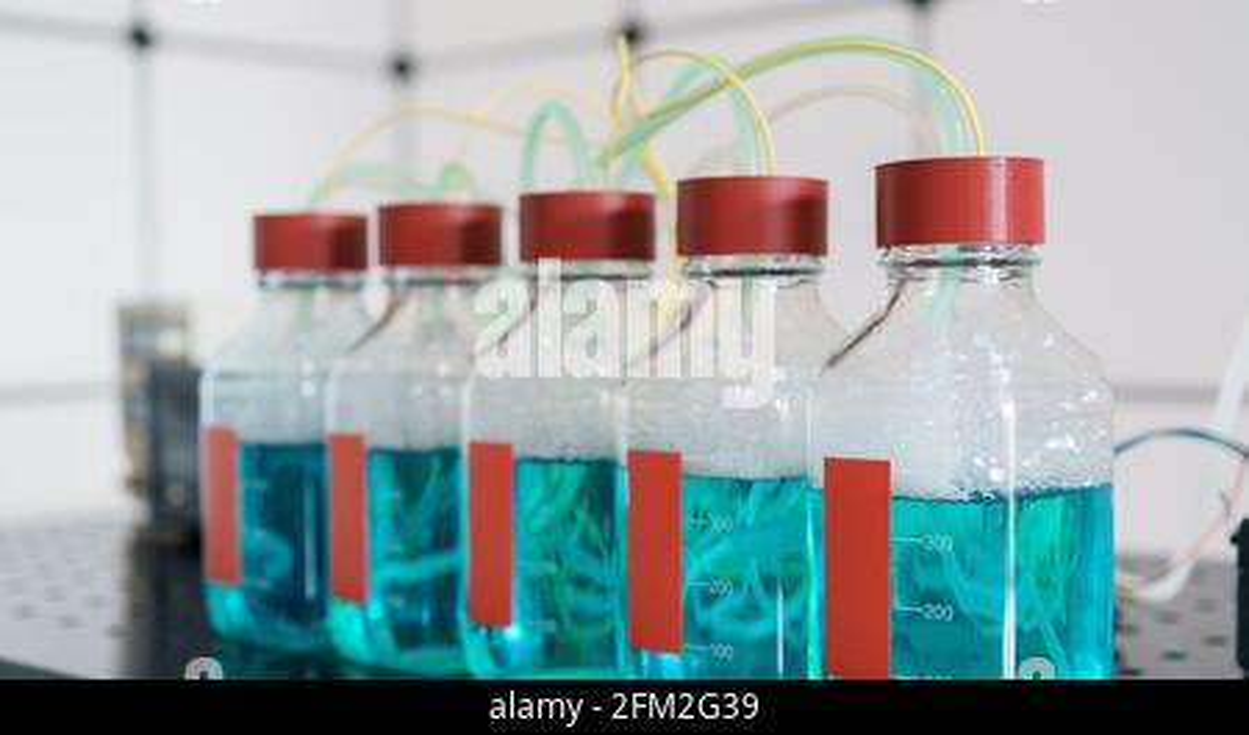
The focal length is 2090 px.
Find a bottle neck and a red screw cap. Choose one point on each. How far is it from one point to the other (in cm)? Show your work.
Bottle neck: at (961, 267), depth: about 68.0 cm
Red screw cap: at (961, 201), depth: about 66.3 cm
Offset across the image: about 2.0 cm
Depth offset = 68.0 - 66.3 = 1.7 cm
Straight-line distance = sqrt(offset across the image^2 + depth offset^2) = sqrt(2.0^2 + 1.7^2) = 2.6 cm
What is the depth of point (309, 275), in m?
0.893
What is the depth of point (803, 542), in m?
0.705
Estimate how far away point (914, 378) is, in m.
0.681
